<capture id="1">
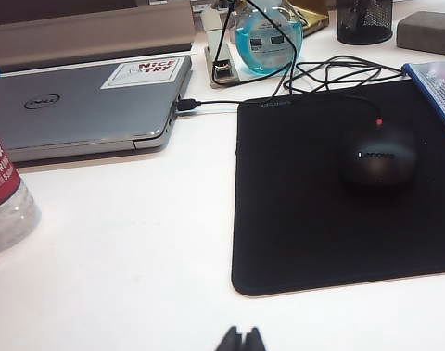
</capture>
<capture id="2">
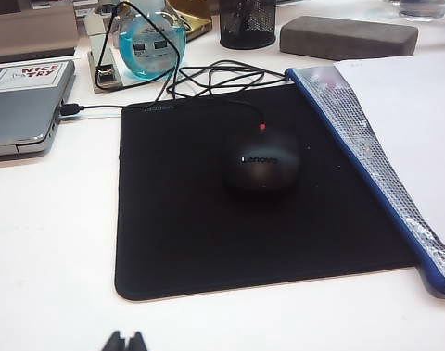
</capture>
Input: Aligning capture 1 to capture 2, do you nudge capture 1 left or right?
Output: Left.
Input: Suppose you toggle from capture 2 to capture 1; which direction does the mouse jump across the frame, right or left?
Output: Right.
